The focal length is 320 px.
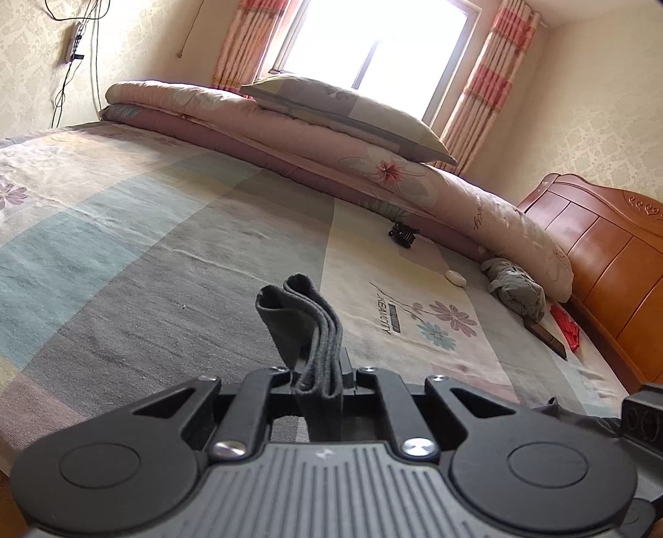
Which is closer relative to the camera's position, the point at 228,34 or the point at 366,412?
the point at 366,412

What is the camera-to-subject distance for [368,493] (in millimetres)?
46

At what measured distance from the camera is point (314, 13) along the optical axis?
208.6cm

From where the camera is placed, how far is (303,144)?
0.890 meters

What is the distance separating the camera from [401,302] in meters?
0.546

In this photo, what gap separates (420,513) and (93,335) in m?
0.301

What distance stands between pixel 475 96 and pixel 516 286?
6.883ft

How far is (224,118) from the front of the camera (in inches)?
34.27

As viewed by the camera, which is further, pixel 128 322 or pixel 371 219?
pixel 371 219

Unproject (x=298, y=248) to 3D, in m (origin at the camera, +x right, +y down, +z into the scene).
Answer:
(-0.057, -0.035, 0.552)

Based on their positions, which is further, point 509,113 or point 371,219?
point 509,113

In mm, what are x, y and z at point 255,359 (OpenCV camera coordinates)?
(-74, 88, 299)

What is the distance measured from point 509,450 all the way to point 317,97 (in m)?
1.019

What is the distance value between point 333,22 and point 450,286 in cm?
257.0

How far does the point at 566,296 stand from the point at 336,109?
110.6cm

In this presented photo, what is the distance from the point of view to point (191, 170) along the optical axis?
0.687 metres

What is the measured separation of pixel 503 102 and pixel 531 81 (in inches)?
17.31

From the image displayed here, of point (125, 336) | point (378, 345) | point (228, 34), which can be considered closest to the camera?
point (125, 336)

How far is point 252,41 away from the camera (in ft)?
6.499

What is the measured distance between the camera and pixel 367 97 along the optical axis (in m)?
0.947

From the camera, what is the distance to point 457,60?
2165 millimetres

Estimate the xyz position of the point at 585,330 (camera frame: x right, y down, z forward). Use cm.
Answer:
(100.5, 23.0, 95.5)

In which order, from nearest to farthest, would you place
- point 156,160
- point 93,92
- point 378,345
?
point 378,345 → point 156,160 → point 93,92
